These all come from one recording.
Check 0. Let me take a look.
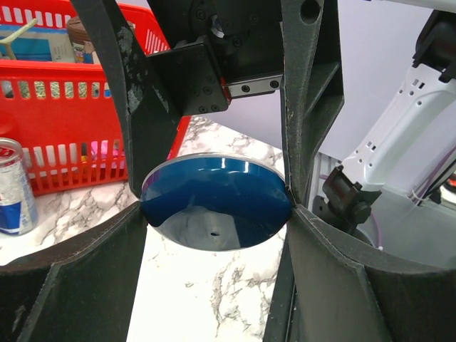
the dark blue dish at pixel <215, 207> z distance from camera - 115mm
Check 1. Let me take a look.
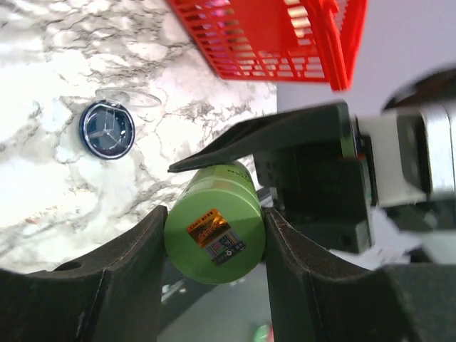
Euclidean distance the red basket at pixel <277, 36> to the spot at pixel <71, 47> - 265mm
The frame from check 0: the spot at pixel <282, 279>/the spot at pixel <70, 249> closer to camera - the spot at pixel <70, 249>
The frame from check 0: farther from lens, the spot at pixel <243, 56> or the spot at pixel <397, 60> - the spot at pixel <397, 60>
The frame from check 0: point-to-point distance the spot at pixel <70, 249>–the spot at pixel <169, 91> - 136mm
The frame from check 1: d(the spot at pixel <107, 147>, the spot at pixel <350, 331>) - 359mm
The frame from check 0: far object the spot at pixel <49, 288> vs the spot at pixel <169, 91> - the spot at pixel <169, 91>
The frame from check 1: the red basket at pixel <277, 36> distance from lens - 392mm
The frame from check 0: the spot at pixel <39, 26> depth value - 516mm
